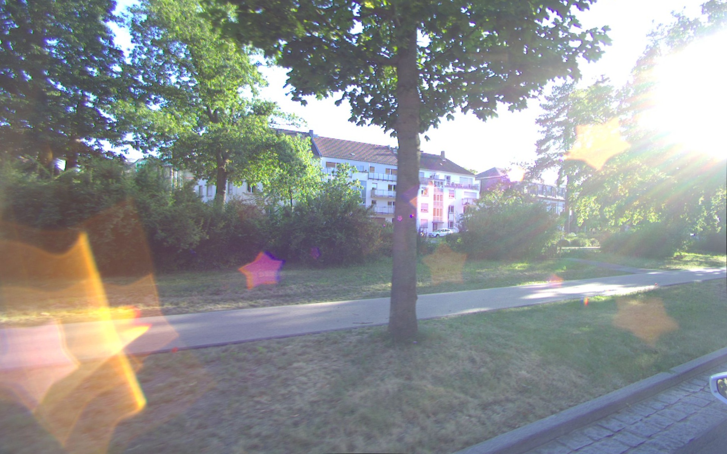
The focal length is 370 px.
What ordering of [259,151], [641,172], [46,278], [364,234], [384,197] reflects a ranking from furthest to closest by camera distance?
1. [384,197]
2. [259,151]
3. [641,172]
4. [364,234]
5. [46,278]

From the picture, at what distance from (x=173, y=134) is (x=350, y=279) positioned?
94.7ft

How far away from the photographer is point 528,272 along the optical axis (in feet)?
36.4

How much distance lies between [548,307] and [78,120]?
3593 cm

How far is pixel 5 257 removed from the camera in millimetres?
8054

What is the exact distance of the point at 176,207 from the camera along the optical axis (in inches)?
315

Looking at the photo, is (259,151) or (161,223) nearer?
(161,223)

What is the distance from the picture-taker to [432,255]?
13.2 m

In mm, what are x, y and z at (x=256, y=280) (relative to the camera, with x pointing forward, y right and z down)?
(7879, -2326, 1037)

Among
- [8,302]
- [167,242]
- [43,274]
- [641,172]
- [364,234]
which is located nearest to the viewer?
[8,302]

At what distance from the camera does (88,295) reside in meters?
6.18

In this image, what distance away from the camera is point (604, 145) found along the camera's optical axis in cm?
2618

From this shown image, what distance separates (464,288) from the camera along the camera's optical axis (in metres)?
8.18

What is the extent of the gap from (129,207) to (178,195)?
1457mm

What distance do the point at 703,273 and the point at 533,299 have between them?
30.2 feet

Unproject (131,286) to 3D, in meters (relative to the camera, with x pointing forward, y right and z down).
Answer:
(6.80, -4.28, 1.00)

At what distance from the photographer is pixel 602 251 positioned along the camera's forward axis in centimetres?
1785

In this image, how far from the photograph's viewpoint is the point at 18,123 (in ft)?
89.6

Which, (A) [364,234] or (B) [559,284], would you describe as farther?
(A) [364,234]

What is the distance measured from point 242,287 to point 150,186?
3.39 meters

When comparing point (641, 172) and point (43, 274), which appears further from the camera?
point (641, 172)

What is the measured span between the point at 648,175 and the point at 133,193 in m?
29.3

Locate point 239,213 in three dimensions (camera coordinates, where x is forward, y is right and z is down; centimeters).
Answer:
(1007, -342, -42)
